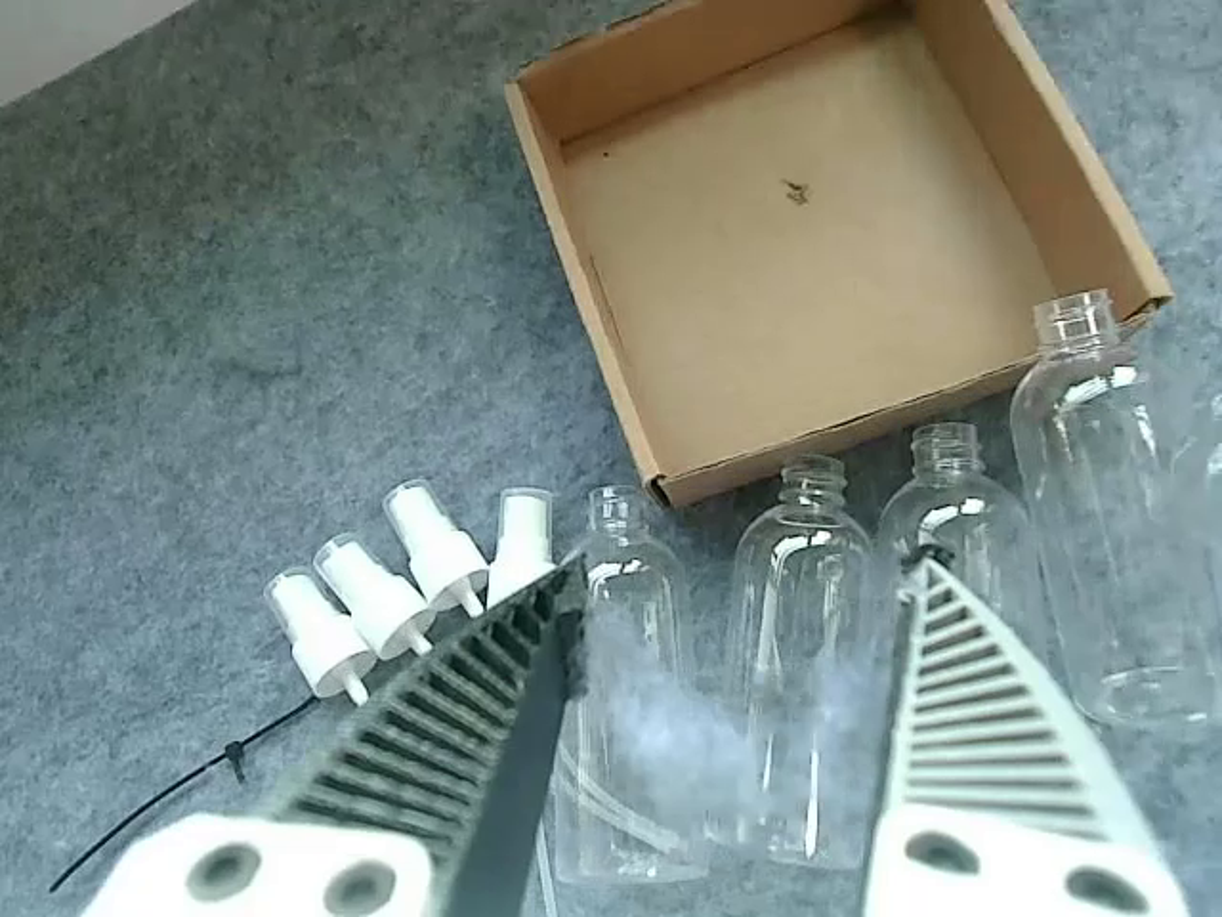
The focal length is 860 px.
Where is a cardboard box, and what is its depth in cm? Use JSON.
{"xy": [841, 289], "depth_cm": 29.1}
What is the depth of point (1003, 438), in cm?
27.0
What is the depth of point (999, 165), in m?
0.288
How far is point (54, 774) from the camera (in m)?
0.306
